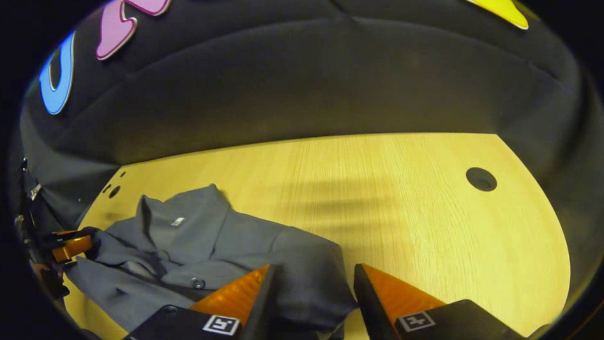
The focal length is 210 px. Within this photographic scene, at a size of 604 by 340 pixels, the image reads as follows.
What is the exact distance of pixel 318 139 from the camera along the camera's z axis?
1.101ft

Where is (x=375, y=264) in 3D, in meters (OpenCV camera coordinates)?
(0.069, 0.100, 0.164)

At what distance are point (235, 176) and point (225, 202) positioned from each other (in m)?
0.062

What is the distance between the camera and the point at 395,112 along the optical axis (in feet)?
0.856

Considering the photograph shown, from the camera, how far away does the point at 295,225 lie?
0.224 m

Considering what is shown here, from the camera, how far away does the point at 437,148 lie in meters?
0.269

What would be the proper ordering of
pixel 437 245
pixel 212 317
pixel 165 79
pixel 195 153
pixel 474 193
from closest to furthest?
1. pixel 212 317
2. pixel 437 245
3. pixel 474 193
4. pixel 165 79
5. pixel 195 153

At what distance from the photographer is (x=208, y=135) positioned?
0.344 meters

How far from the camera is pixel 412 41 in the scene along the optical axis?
0.162 m

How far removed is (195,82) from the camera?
0.770 ft

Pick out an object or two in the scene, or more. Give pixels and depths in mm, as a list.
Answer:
- table [410, 215]: 197 mm

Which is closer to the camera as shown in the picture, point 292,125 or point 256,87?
point 256,87

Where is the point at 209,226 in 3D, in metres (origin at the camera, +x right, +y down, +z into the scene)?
(-0.124, 0.083, 0.243)

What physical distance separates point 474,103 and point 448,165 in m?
0.122

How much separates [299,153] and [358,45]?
201mm

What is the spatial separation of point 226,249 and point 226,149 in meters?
0.229

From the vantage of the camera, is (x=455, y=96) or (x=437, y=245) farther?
(x=455, y=96)

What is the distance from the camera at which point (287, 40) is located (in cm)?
18.5
